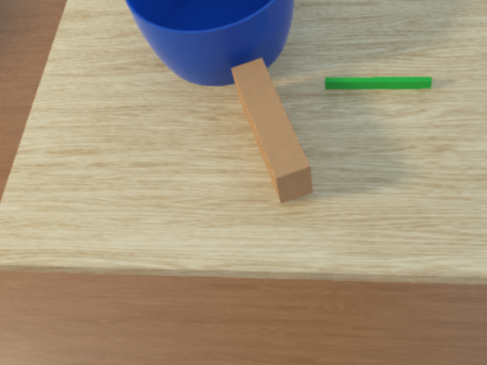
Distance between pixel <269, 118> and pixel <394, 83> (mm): 205
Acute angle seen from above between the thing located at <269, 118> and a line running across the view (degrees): 73
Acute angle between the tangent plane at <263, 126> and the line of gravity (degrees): 90
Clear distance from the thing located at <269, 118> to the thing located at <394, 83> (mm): 79
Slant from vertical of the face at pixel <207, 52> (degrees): 4
